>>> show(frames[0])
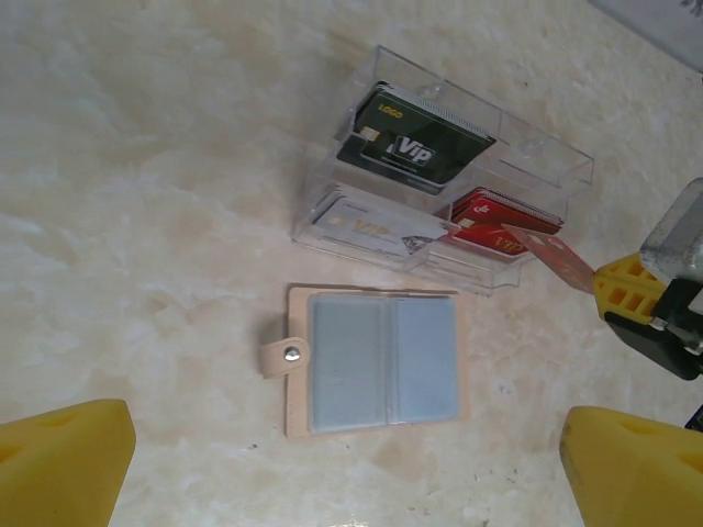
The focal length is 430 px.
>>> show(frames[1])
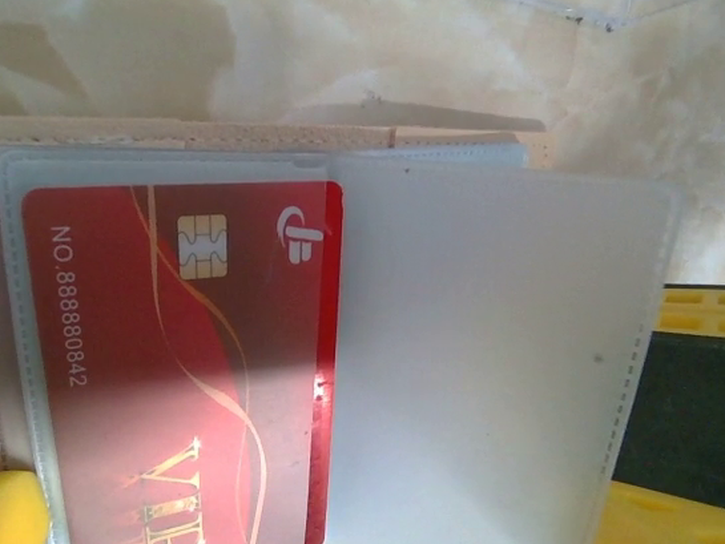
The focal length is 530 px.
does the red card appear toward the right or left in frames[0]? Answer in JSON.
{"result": "right"}

